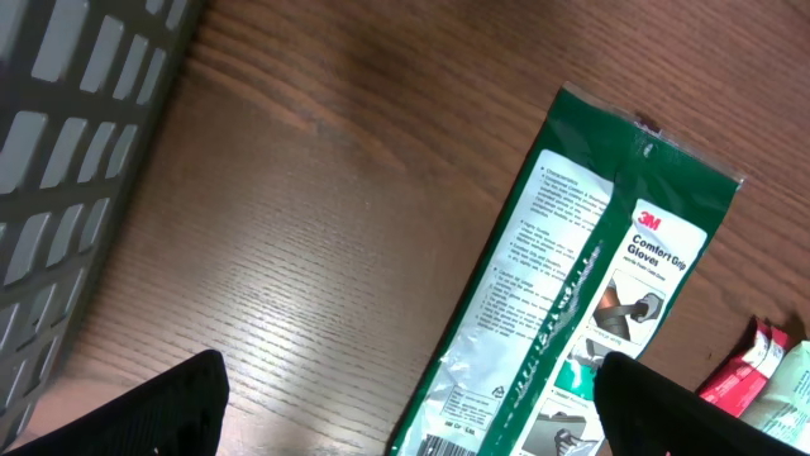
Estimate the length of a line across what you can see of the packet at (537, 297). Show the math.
True span ~ 12.5 cm
Edges: (476, 267), (642, 350)
Span in pixels = sqrt((642 - 476)**2 + (350 - 267)**2) = 186 px
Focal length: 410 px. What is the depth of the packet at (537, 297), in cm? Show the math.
Distance from the camera = focal length * true span / span in pixels = 410 * 12.5 / 186 = 27.6 cm
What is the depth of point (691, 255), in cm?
26.7
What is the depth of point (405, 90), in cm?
24.6
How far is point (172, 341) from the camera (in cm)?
25.2
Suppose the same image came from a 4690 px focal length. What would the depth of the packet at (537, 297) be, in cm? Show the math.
Distance from the camera = focal length * true span / span in pixels = 4690 * 12.5 / 186 = 315.2 cm
